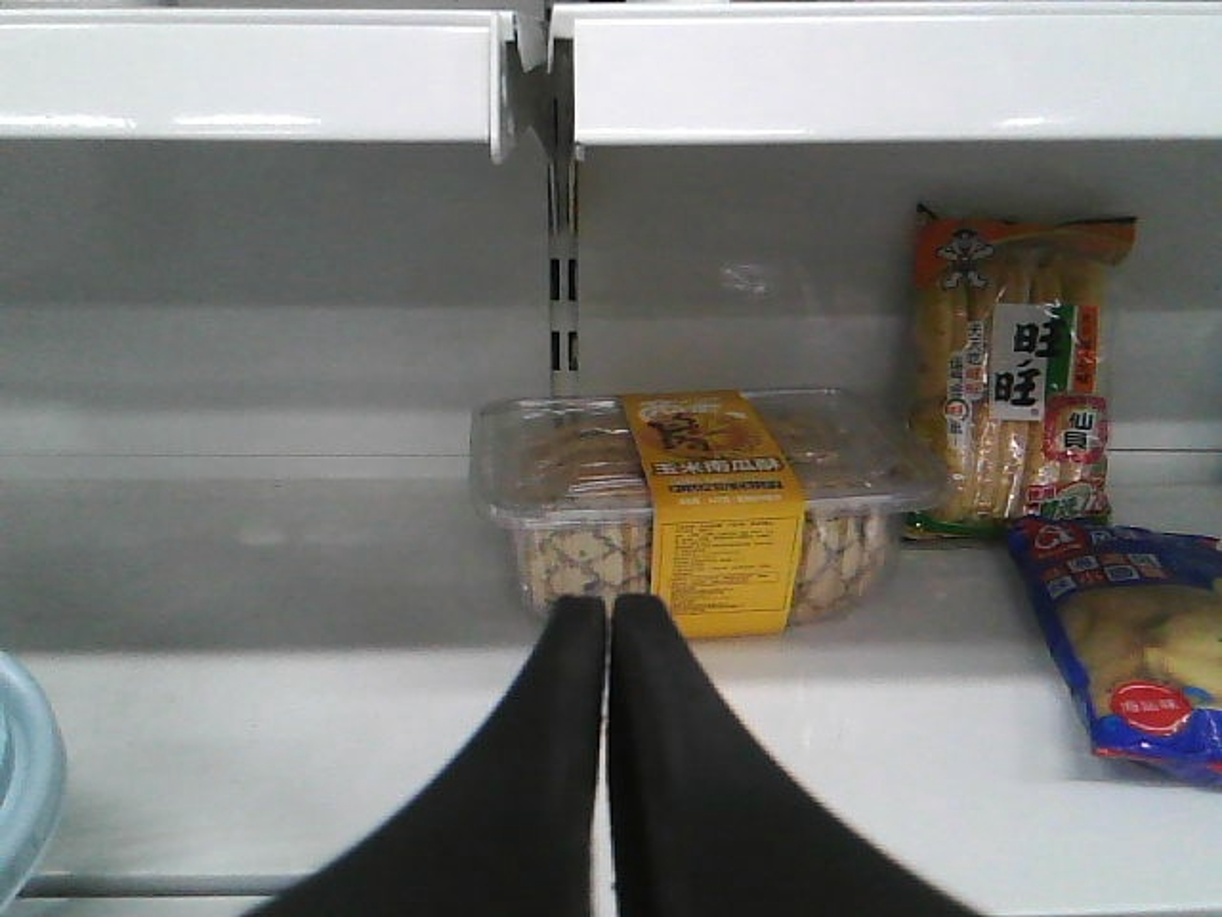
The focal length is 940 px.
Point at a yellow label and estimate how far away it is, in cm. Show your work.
Location: (707, 505)
Edges: (654, 521), (805, 499)
Apparent size = √((805 − 654)² + (521 − 499)²) = 153 px
True size ≈ 7.2 cm
Distance = focal length × true size ÷ apparent size = 940 × 7.2 ÷ 153 = 44.2 cm
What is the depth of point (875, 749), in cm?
41.8
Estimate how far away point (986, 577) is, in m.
0.55
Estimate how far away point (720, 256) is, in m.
0.62
